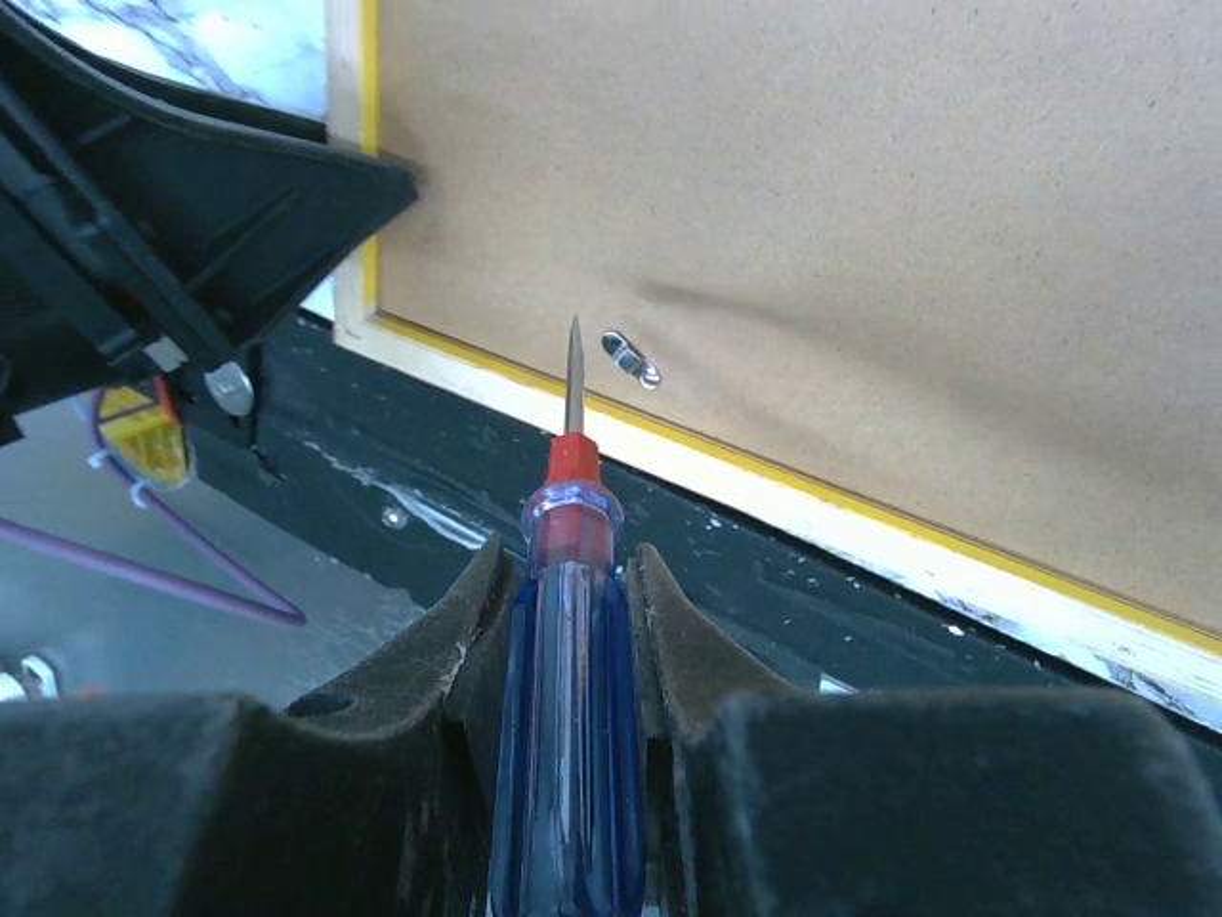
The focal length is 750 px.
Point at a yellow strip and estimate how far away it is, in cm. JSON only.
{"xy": [1152, 619], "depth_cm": 20.7}
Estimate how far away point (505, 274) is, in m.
0.254
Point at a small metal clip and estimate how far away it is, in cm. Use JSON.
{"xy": [617, 344], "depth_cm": 24.5}
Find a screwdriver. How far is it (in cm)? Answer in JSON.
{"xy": [569, 784], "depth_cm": 9.2}
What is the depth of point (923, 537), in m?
0.223
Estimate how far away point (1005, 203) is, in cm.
18.2
